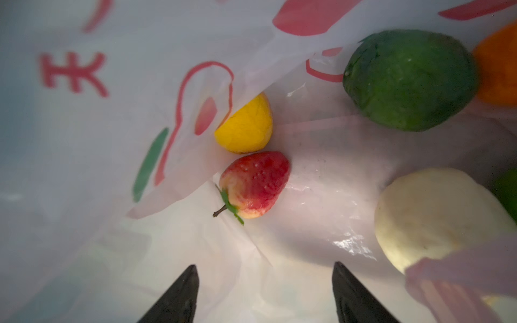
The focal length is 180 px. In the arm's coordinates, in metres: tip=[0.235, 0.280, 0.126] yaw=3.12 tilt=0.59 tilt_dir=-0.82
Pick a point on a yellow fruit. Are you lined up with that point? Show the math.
Yellow fruit: pixel (243, 135)
Going straight down, the gripper lands at: (304, 212)
Offset right in the picture ≈ -0.046 m
Offset up in the picture ≈ 0.074 m
Picture right, in the arm's axes = (cos(yaw), sin(yaw)) = (cos(3.12), sin(3.12)) = (-1.000, 0.022)
Picture up, in the arm's axes = (-sin(yaw), cos(yaw)) = (-0.022, -1.000)
Move = offset right × picture right + offset up × picture up = -0.046 × (-1.000, 0.022) + 0.074 × (-0.022, -1.000) = (0.044, -0.075) m
New position = tip + move = (0.235, 0.280) + (0.044, -0.075) = (0.279, 0.205) m
Distance to move = √(0.044² + (-0.075)²) = 0.087 m
Lined up (within 0.02 m)? 0.087 ≥ 0.02, so no
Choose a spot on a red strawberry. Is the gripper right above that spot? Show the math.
Red strawberry: pixel (254, 179)
Going straight down, the gripper lands at: (304, 212)
Offset right in the picture ≈ -0.039 m
Offset up in the picture ≈ 0.036 m
Picture right, in the arm's axes = (cos(yaw), sin(yaw)) = (cos(3.12), sin(3.12)) = (-1.000, 0.022)
Picture up, in the arm's axes = (-sin(yaw), cos(yaw)) = (-0.022, -1.000)
Move = offset right × picture right + offset up × picture up = -0.039 × (-1.000, 0.022) + 0.036 × (-0.022, -1.000) = (0.038, -0.037) m
New position = tip + move = (0.235, 0.280) + (0.038, -0.037) = (0.273, 0.243) m
Distance to move = √(0.038² + (-0.037)²) = 0.053 m
Lined up (within 0.02 m)? 0.053 ≥ 0.02, so no
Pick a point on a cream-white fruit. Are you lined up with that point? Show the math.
Cream-white fruit: pixel (439, 213)
Going straight down, the gripper lands at: (304, 212)
Offset right in the picture ≈ 0.092 m
Offset up in the picture ≈ 0.024 m
Picture right, in the arm's axes = (cos(yaw), sin(yaw)) = (cos(3.12), sin(3.12)) = (-1.000, 0.022)
Picture up, in the arm's axes = (-sin(yaw), cos(yaw)) = (-0.022, -1.000)
Move = offset right × picture right + offset up × picture up = 0.092 × (-1.000, 0.022) + 0.024 × (-0.022, -1.000) = (-0.093, -0.022) m
New position = tip + move = (0.235, 0.280) + (-0.093, -0.022) = (0.142, 0.258) m
Distance to move = √((-0.093)² + (-0.022)²) = 0.096 m
Lined up (within 0.02 m)? 0.096 ≥ 0.02, so no
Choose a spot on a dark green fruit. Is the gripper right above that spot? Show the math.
Dark green fruit: pixel (412, 80)
Going straight down, the gripper lands at: (304, 212)
Offset right in the picture ≈ 0.076 m
Offset up in the picture ≈ 0.101 m
Picture right, in the arm's axes = (cos(yaw), sin(yaw)) = (cos(3.12), sin(3.12)) = (-1.000, 0.022)
Picture up, in the arm's axes = (-sin(yaw), cos(yaw)) = (-0.022, -1.000)
Move = offset right × picture right + offset up × picture up = 0.076 × (-1.000, 0.022) + 0.101 × (-0.022, -1.000) = (-0.078, -0.099) m
New position = tip + move = (0.235, 0.280) + (-0.078, -0.099) = (0.157, 0.181) m
Distance to move = √((-0.078)² + (-0.099)²) = 0.126 m
Lined up (within 0.02 m)? 0.126 ≥ 0.02, so no
